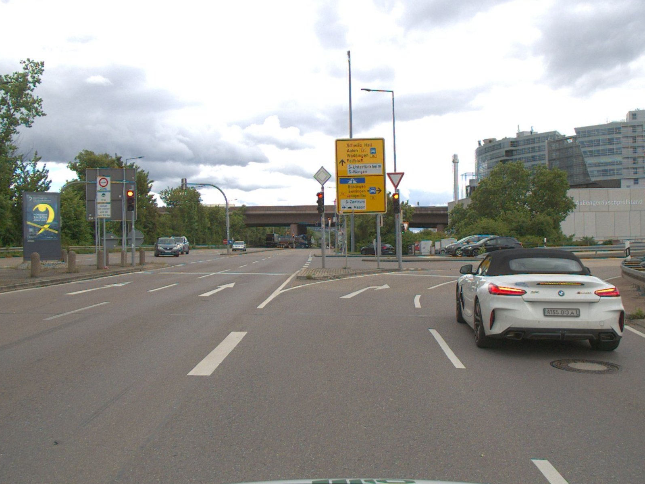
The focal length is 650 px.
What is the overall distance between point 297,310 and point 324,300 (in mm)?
2387

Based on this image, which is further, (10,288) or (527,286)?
(10,288)

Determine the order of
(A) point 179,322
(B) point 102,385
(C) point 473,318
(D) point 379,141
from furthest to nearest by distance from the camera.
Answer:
1. (D) point 379,141
2. (A) point 179,322
3. (C) point 473,318
4. (B) point 102,385

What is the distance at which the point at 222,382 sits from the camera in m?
6.80

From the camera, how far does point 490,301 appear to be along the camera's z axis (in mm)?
8426

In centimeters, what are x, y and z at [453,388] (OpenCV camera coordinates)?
(130, 138, 645)

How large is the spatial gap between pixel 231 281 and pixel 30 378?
14718 mm

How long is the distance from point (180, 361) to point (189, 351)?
71 centimetres

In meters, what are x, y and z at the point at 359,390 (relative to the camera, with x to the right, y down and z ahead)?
(0.37, 1.41, 6.50)

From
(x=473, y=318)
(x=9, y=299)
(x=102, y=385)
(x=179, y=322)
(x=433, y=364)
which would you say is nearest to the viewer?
(x=102, y=385)

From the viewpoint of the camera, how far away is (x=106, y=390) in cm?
636

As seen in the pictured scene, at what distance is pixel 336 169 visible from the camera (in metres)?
29.3

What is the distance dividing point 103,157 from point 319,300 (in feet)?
196

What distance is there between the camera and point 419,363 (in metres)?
7.76

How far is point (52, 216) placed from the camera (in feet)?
86.6

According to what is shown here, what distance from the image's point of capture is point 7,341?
8.94m

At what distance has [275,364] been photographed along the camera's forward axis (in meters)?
7.62

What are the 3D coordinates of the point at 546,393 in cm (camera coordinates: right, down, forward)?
(226, 146, 658)

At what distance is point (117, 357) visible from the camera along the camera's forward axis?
312 inches

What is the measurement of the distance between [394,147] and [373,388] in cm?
4002

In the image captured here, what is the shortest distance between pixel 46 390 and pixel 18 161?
51064 mm

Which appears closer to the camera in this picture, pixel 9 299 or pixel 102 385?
pixel 102 385
